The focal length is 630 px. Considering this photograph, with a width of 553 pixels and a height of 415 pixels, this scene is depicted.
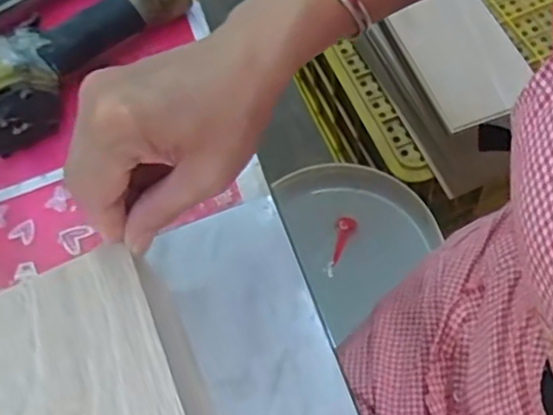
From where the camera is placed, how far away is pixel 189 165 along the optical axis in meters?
0.312

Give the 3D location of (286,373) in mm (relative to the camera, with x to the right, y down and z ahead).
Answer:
(8, 95, 385)

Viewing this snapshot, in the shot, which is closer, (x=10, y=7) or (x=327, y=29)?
(x=327, y=29)

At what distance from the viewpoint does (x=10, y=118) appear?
1.513 ft

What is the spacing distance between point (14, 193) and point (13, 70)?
8.9 centimetres

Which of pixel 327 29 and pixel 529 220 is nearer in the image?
pixel 529 220

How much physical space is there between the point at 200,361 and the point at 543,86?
25.7 cm

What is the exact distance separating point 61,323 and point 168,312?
89mm

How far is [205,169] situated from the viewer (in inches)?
12.24

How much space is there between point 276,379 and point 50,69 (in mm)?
278

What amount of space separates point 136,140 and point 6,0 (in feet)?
1.071

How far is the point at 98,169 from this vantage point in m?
0.293

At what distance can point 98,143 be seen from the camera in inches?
11.17

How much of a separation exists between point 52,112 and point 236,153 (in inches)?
8.76

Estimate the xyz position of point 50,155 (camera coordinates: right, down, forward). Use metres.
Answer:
(-0.166, -0.042, 0.492)

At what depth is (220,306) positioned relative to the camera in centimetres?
40.9

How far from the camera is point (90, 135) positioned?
0.940 feet

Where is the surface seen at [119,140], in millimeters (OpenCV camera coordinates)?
(-67, -31, 283)

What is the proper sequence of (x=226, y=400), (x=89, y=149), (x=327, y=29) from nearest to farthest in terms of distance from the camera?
(x=89, y=149) → (x=327, y=29) → (x=226, y=400)

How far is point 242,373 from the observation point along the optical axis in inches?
15.33

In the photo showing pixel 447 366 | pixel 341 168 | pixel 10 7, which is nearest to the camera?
pixel 447 366

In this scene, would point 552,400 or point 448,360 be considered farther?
point 448,360

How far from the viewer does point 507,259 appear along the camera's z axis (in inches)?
16.00
